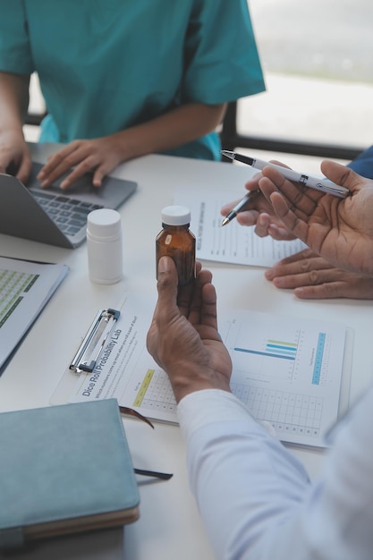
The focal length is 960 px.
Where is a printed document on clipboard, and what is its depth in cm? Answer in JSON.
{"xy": [260, 374], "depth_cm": 99.3}
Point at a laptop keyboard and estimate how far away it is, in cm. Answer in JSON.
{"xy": [65, 211], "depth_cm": 126.2}
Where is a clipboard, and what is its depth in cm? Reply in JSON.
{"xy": [87, 352], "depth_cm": 101.3}
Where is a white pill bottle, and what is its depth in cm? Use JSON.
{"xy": [105, 246], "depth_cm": 110.7}
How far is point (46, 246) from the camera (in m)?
1.200
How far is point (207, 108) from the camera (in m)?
1.479
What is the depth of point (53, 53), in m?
1.425
